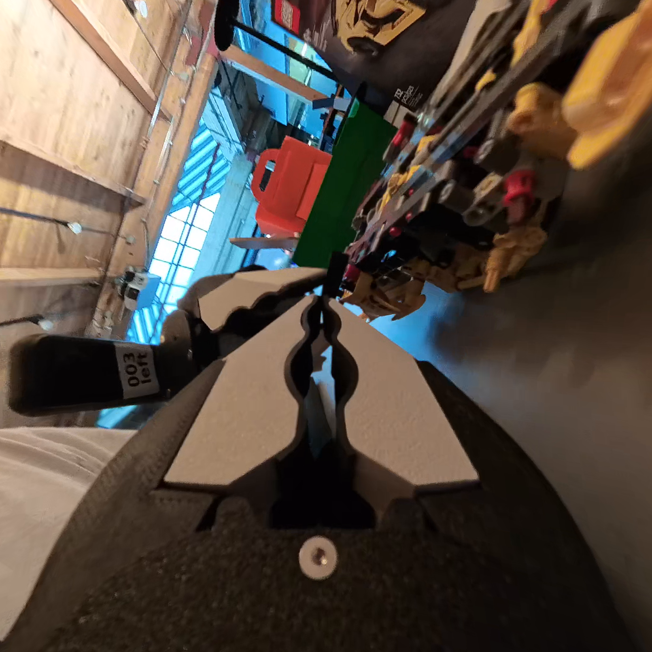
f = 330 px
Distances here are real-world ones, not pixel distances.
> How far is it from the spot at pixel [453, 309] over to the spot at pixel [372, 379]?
~5.0in
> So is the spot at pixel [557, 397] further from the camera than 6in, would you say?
no
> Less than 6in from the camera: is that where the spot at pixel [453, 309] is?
no
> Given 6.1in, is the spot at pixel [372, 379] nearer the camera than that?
yes
